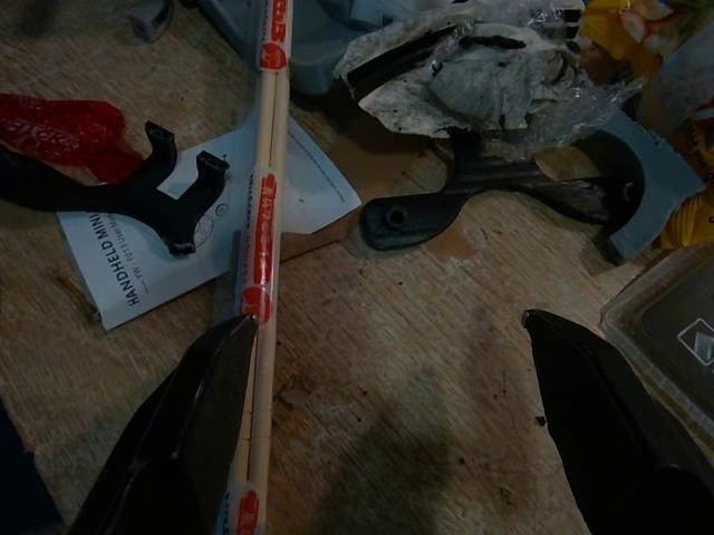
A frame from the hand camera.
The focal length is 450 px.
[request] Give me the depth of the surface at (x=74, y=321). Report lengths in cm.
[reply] 13.8
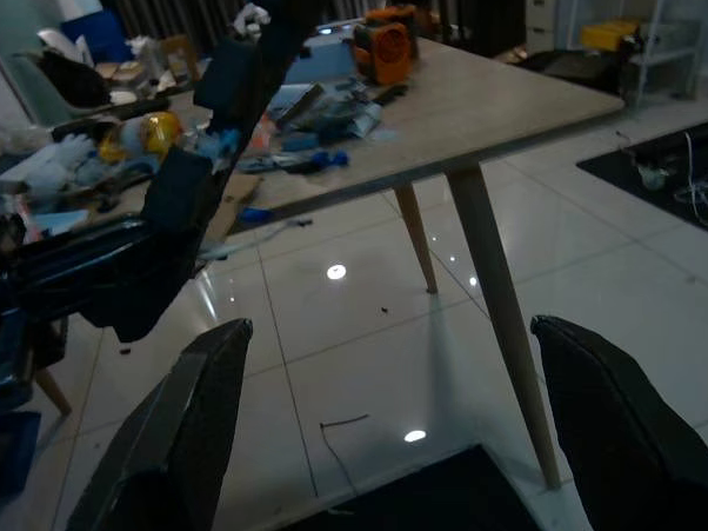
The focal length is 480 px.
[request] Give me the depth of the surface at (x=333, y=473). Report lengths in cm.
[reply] 97.1
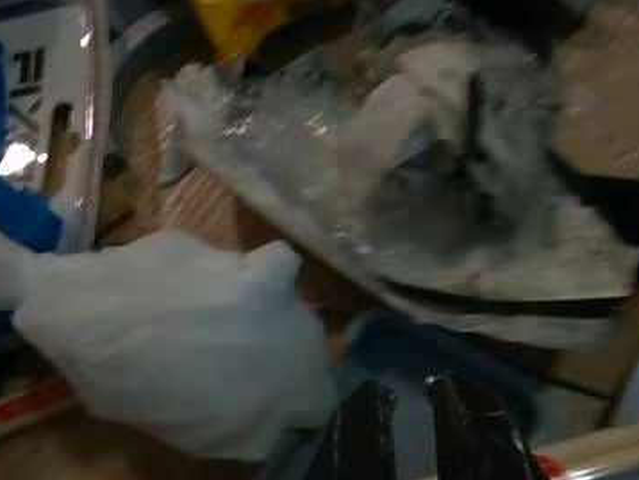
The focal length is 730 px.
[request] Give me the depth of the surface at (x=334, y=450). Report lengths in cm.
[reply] 8.7
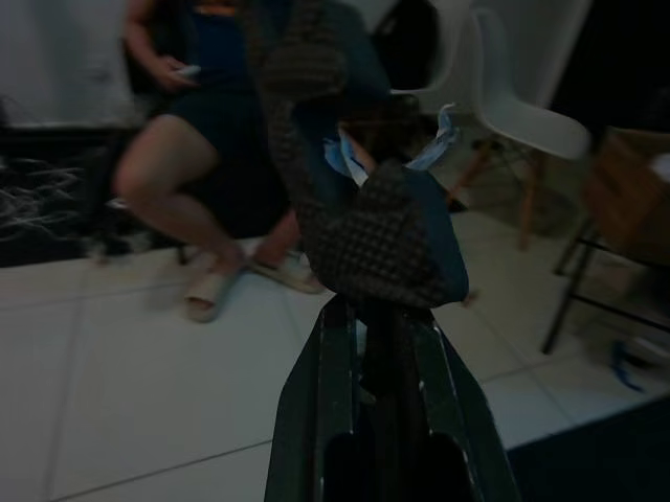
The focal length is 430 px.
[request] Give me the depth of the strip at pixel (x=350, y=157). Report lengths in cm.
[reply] 11.4
